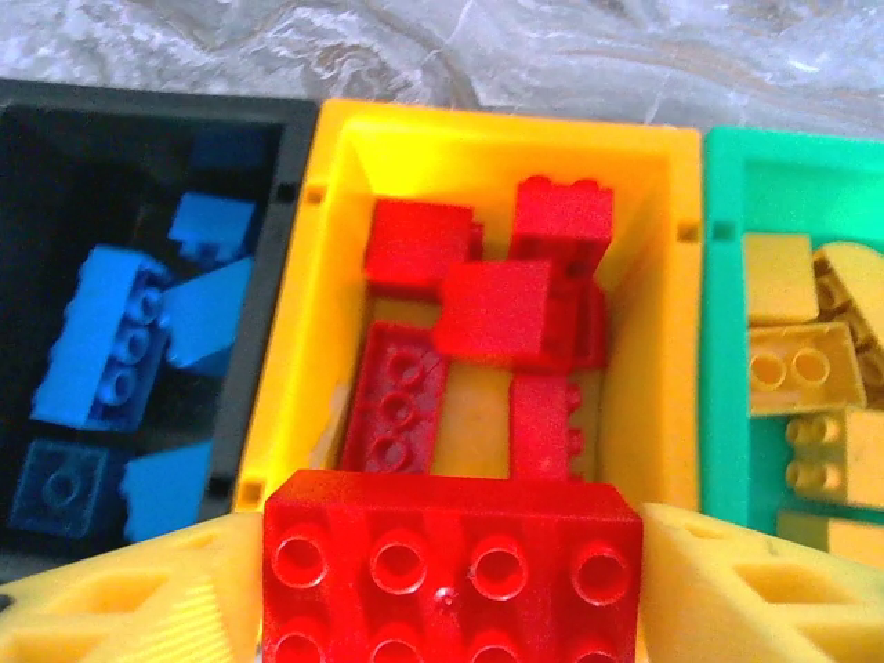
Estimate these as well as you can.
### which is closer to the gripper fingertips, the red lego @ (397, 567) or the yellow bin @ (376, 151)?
red lego

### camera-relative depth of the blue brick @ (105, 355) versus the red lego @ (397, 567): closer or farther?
farther

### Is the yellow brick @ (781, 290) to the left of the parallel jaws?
No.

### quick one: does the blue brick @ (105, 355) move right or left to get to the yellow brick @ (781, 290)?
right

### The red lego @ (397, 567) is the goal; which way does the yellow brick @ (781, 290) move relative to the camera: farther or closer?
closer

